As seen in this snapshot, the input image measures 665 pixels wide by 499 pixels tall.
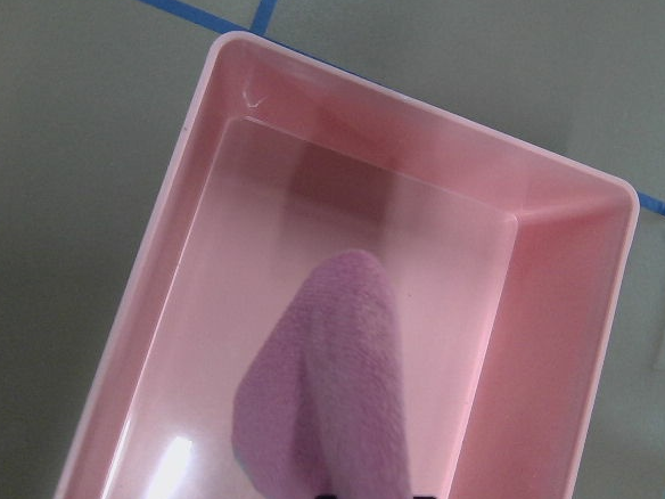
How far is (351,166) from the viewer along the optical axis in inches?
14.27

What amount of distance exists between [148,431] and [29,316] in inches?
3.99

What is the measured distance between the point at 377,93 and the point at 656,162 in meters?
0.281

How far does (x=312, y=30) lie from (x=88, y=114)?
15.9cm

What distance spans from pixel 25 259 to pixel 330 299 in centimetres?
22.3

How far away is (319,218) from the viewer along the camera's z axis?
357mm

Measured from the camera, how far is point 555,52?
40.3 centimetres

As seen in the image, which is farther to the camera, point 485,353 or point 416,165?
point 485,353

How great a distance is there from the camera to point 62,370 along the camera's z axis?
32.4cm

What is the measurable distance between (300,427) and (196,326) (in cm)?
16.1

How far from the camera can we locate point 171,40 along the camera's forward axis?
342 mm

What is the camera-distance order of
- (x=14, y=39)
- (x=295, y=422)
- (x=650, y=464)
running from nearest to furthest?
1. (x=295, y=422)
2. (x=14, y=39)
3. (x=650, y=464)

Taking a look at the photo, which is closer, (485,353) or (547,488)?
(547,488)

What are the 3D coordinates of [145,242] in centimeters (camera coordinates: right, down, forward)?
(-8.4, -0.3, 23.6)

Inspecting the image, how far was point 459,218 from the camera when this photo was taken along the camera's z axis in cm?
37.7

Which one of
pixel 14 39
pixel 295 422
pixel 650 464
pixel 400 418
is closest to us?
pixel 400 418

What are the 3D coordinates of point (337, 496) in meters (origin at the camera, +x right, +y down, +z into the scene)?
(0.002, 0.078, 0.168)

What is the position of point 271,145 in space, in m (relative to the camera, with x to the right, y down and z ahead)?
(-0.041, -0.070, 0.352)

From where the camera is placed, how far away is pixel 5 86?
1.052ft

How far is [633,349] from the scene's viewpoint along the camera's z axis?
40.7 cm

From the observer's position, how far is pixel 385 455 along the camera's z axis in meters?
0.165

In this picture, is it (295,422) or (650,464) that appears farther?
(650,464)
